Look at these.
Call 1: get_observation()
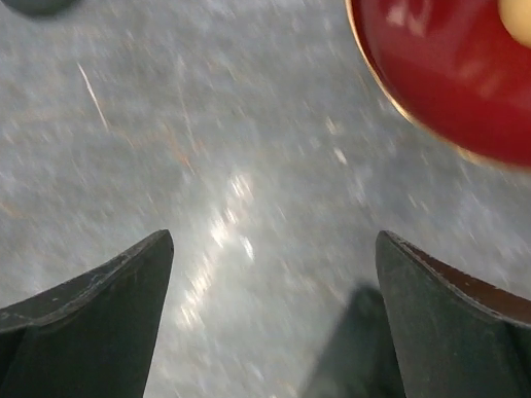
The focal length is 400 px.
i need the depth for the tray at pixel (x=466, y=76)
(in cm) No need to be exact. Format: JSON {"value_cm": 29}
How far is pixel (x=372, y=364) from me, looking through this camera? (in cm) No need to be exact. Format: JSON {"value_cm": 30}
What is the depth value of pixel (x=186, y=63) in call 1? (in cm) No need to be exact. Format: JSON {"value_cm": 35}
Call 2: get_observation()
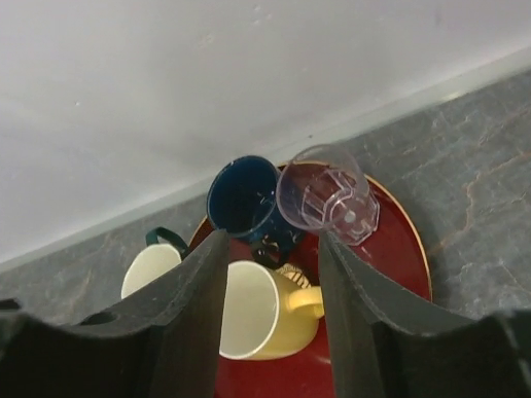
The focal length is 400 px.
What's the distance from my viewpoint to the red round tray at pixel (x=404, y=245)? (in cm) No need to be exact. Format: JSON {"value_cm": 39}
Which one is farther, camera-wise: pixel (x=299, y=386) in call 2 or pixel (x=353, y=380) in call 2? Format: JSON {"value": "pixel (x=299, y=386) in call 2"}
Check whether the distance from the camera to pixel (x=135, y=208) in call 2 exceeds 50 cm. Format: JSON {"value": true}
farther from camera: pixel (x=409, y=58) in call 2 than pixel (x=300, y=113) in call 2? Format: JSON {"value": false}
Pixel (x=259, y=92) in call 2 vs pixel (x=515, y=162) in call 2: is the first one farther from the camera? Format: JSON {"value": true}
